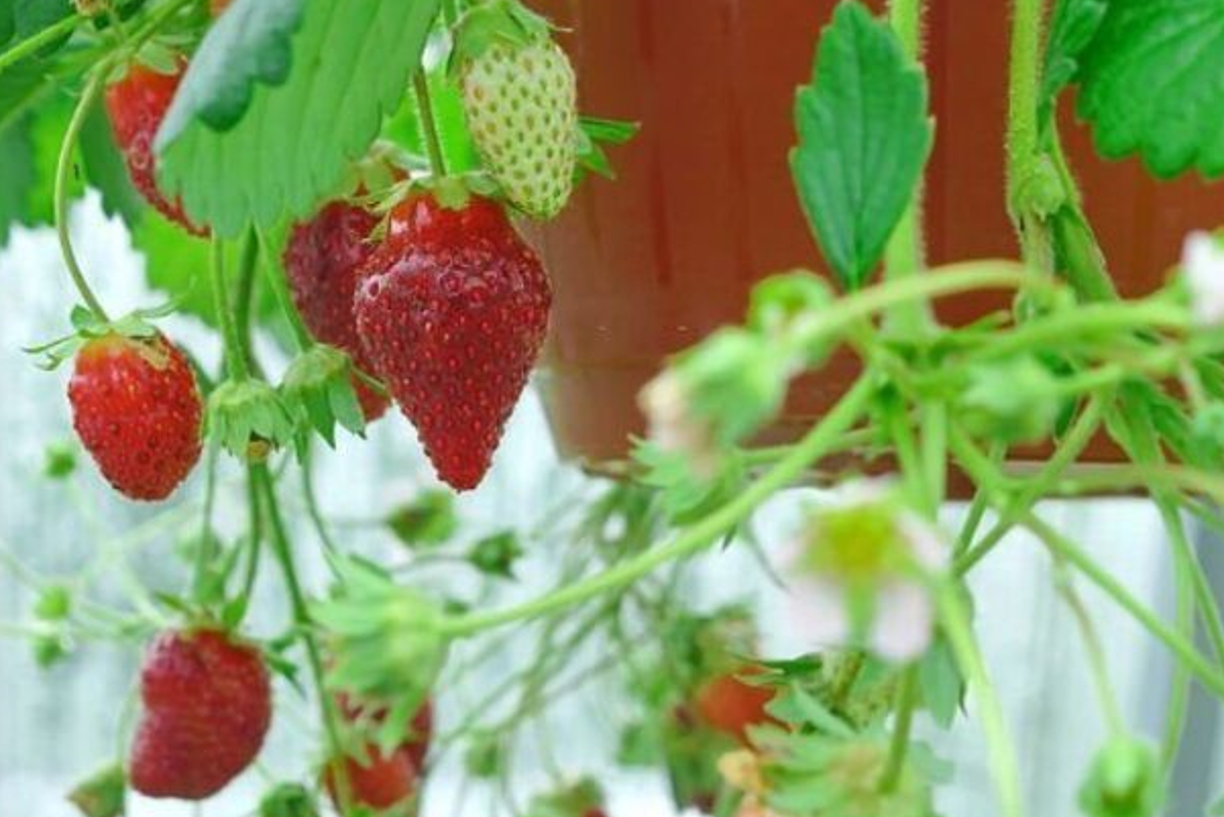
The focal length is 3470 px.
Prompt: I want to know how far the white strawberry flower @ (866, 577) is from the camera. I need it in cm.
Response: The depth of the white strawberry flower @ (866, 577) is 36.8 cm.

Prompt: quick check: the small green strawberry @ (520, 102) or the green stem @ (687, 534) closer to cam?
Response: Between the small green strawberry @ (520, 102) and the green stem @ (687, 534), the one that comes first in depth is the green stem.

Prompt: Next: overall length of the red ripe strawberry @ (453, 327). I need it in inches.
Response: The actual length of the red ripe strawberry @ (453, 327) is close to 1.8 in.

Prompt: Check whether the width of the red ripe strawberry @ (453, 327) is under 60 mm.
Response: yes

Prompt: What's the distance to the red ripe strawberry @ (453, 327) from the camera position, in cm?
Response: The distance between the lens and the red ripe strawberry @ (453, 327) is 53.0 cm.

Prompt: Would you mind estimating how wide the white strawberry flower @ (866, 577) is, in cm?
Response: The estimated width of the white strawberry flower @ (866, 577) is 1.7 cm.

